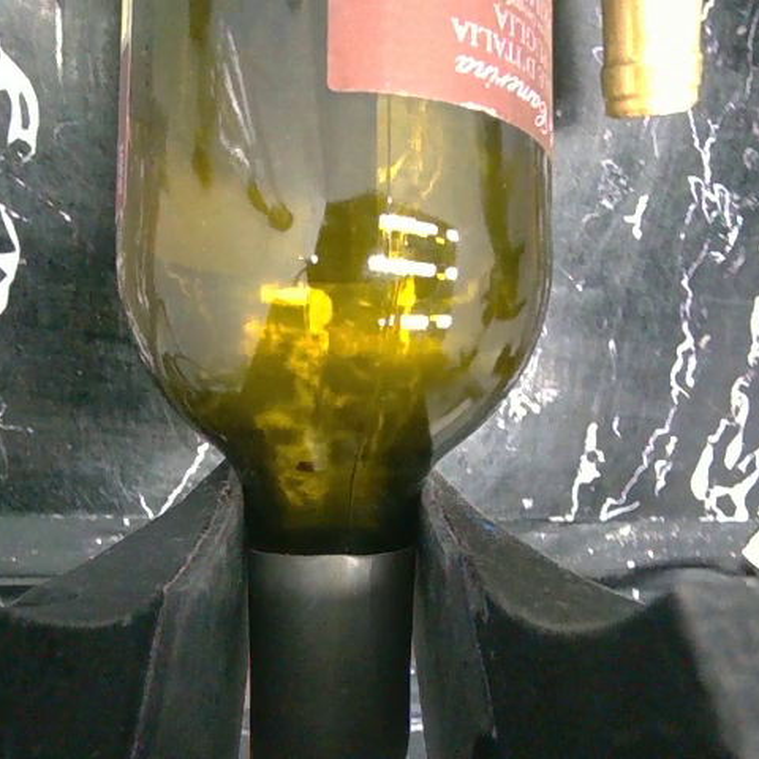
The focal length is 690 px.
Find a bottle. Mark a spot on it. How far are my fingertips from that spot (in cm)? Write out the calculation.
Where the fingertips would meet: at (330, 467), depth ≈ 14.9 cm
Bottle: at (332, 169), depth ≈ 9.7 cm
Ahead = object depth − fingertip depth = 9.7 − 14.9 = -5.2 cm
Right of the fingertips ≈ 0.1 cm
Down from the fingertips ≈ -4.8 cm
Straight-line distance = √(ahead² + right² + down²) = √((-5.2)² + 0.1² + (-4.8)²) = 7.1 cm
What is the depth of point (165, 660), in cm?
7.0
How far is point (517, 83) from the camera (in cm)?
10.8
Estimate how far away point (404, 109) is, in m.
0.098
